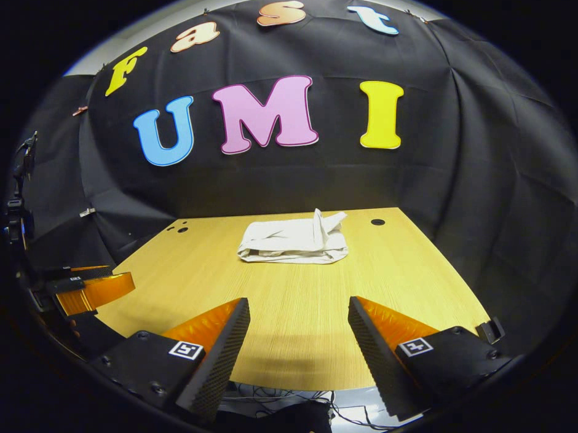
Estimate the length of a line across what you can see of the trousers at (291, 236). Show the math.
Real size ≈ 31.6 cm
Opposite edges: (243, 236), (344, 236)
Apparent size = 344 - 243 = 101 px
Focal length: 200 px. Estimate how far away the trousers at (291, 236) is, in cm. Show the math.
Distance = focal length × real size / apparent size = 200 × 31.6 / 101 = 62.6 cm
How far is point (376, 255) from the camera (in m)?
0.541
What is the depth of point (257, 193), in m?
0.805
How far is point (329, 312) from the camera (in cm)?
37.3
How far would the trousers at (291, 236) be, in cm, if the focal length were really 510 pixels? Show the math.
Distance = focal length × real size / apparent size = 510 × 31.6 / 101 = 159.6 cm
